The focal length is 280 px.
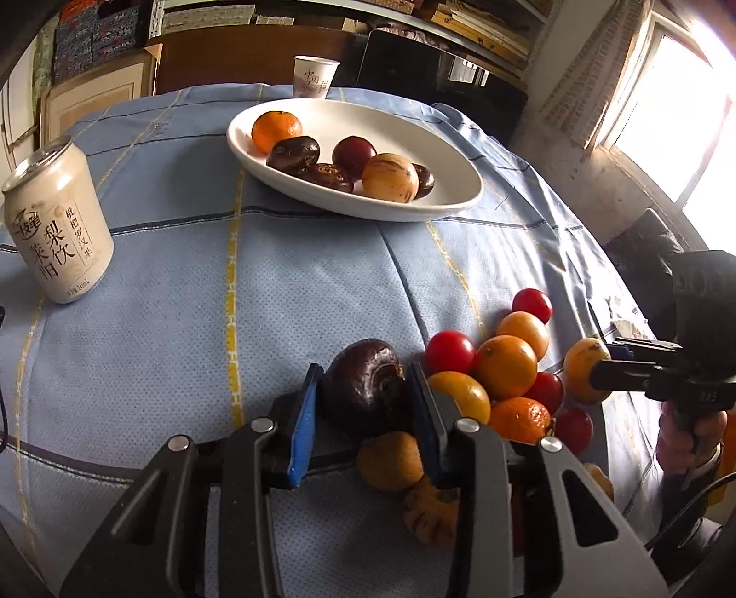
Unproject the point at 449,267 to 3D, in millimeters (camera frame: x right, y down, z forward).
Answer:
(65, -27, 207)

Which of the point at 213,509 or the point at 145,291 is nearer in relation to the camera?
the point at 213,509

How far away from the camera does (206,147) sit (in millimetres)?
230

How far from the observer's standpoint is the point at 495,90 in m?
1.039

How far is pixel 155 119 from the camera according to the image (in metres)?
0.259

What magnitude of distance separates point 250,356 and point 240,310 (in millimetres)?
27

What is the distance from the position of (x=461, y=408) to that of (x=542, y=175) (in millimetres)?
1670

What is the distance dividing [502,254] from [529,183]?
27.2 centimetres

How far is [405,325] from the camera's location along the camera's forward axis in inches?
6.47

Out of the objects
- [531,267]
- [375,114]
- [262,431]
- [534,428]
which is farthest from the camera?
[375,114]

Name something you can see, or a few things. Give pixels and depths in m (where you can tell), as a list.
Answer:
- white oval ceramic dish (441,152): 0.301 m
- white paper cup (315,77): 0.323 m
- round worktop (183,285): 0.139 m
- cream-coloured drink can (57,226)
- orange mandarin (277,130): 0.203 m
- dark purple wrinkled passion fruit (365,384): 0.107 m

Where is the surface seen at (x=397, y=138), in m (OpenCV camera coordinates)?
(0.043, -0.213, 0.319)

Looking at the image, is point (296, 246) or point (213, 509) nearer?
point (213, 509)

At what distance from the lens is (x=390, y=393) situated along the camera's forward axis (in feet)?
0.356

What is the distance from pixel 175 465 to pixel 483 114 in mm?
1652

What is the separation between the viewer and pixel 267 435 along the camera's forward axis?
0.071 meters

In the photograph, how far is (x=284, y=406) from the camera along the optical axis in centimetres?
8.9

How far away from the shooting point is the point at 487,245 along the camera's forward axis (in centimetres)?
24.6
